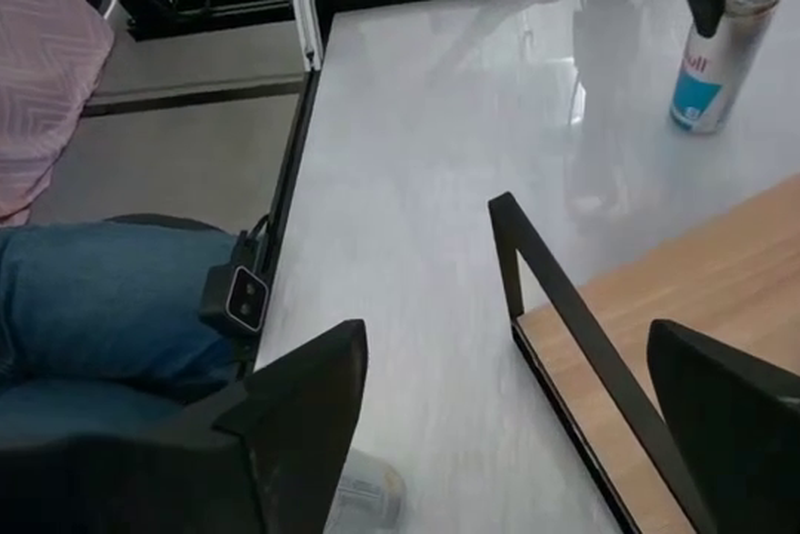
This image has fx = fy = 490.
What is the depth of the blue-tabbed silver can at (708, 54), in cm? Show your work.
Physical span ≈ 5.2 cm
Edges: (686, 45), (747, 72)
Span in pixels = √((747 - 686)² + (72 - 45)²) = 67 px
Depth = focal length × physical span / span in pixels = 490 × 5.2 / 67 = 38.0 cm
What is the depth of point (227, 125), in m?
1.833
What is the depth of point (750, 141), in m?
0.430
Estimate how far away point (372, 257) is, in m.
0.426
